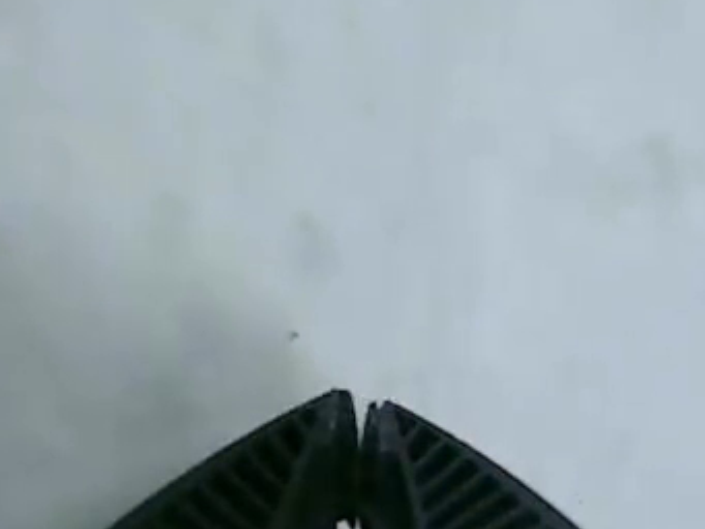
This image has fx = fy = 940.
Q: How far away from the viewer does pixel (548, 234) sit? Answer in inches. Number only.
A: 7.2
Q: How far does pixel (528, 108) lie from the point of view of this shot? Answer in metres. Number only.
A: 0.182
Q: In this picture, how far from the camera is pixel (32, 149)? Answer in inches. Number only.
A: 6.1
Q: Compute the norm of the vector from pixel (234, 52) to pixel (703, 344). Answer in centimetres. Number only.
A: 11.2
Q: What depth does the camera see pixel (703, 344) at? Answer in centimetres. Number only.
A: 19.4
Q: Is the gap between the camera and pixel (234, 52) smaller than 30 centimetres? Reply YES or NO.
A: YES
